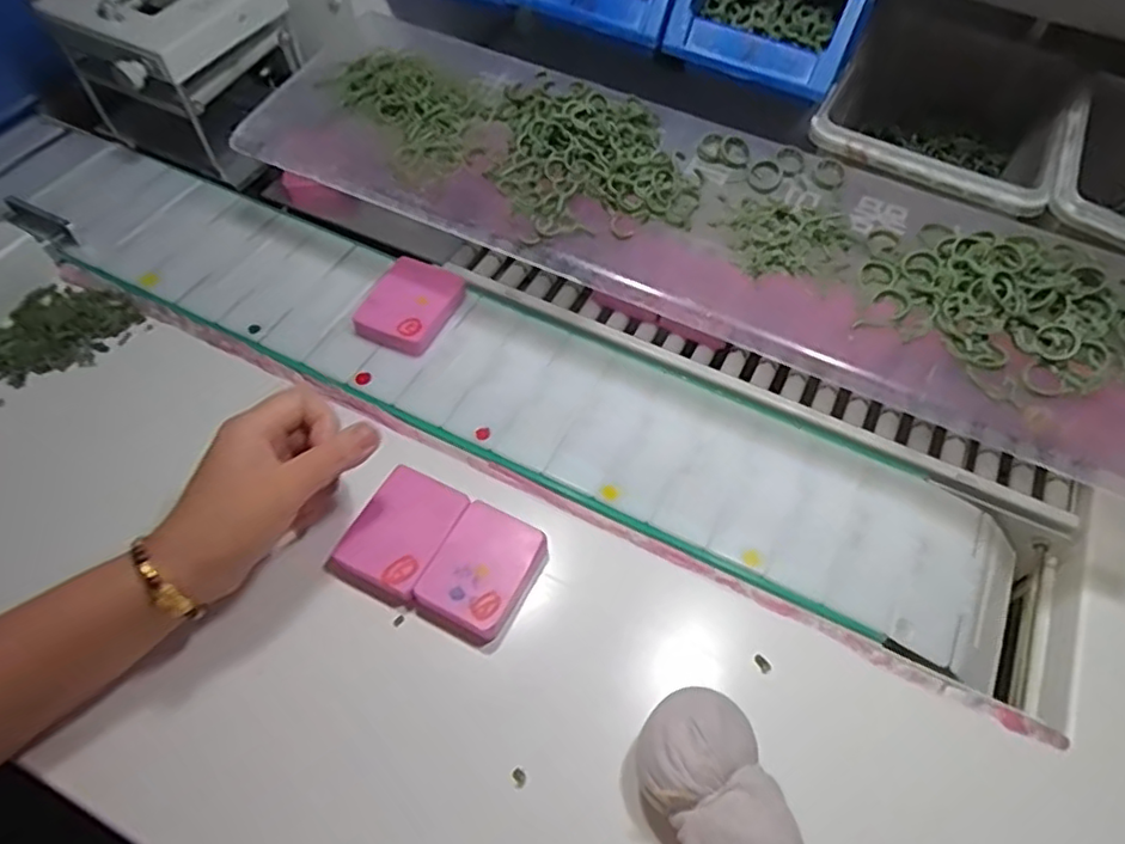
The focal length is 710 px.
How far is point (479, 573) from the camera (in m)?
0.412
